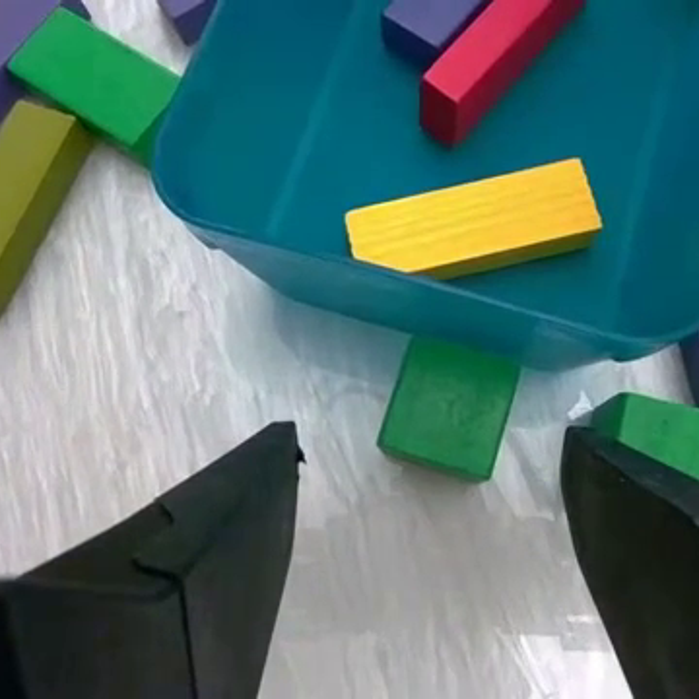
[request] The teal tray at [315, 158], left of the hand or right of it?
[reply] Left
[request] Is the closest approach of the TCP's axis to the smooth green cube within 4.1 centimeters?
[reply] Yes
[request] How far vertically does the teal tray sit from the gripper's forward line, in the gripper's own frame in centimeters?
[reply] 4.1 centimeters up
